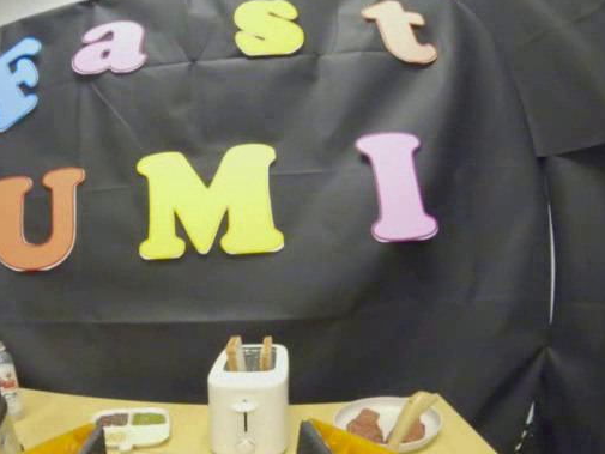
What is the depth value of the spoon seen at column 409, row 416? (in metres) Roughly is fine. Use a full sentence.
The distance from the camera to the spoon seen at column 409, row 416 is 0.39 metres.

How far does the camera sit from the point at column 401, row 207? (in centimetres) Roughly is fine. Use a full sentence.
Relative to the camera, the point at column 401, row 207 sits at a depth of 94 centimetres.

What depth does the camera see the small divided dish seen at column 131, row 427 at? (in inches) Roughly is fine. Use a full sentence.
Seen from the camera, the small divided dish seen at column 131, row 427 lies at a depth of 23 inches.

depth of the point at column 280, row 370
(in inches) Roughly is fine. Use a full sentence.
From the viewpoint of this photo, the point at column 280, row 370 is 23 inches away.

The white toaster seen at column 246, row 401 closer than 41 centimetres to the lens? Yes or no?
No.

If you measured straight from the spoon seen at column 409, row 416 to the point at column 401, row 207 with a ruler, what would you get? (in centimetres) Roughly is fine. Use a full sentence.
Taking depth into account, the spoon seen at column 409, row 416 and the point at column 401, row 207 are 63 centimetres apart.

